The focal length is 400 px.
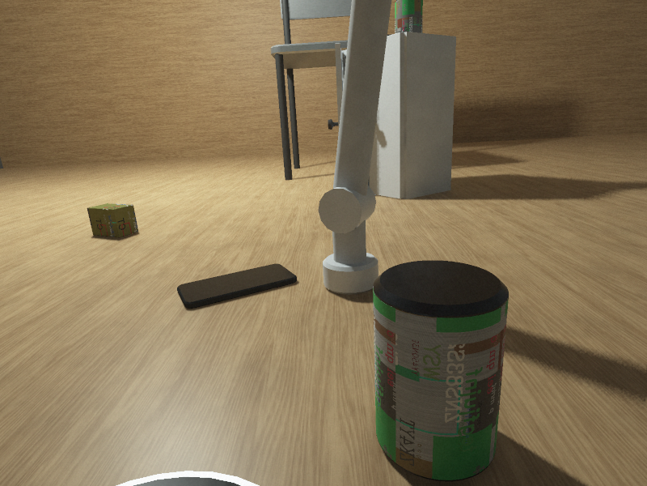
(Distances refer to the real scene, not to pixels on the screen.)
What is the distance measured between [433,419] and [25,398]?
1.051 ft

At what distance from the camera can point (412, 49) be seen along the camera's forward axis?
933 mm

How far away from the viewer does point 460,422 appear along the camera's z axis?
21.3cm

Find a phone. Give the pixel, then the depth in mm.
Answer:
(234,285), 508 mm

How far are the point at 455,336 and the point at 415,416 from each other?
0.054 m

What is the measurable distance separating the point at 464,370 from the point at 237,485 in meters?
0.119

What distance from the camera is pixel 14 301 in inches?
20.40

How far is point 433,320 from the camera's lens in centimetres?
19.7

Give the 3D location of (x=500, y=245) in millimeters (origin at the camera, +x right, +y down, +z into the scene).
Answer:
(276, 4, 626)

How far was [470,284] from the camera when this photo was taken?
0.219 meters

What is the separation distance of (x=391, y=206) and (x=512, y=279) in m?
0.470

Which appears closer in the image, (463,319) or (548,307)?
(463,319)

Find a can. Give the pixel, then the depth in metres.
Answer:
(438, 366), 0.204 metres

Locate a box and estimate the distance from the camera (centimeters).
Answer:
[112,219], 80.0 centimeters

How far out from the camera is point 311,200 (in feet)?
3.544

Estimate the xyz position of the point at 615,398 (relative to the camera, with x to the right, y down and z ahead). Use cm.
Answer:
(20.8, 11.0, 28.6)

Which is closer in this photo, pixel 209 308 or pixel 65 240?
pixel 209 308

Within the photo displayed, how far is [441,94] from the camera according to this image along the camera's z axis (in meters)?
1.016

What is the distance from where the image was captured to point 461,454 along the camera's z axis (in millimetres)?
219

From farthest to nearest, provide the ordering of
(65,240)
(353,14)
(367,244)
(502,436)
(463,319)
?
(65,240) → (367,244) → (353,14) → (502,436) → (463,319)
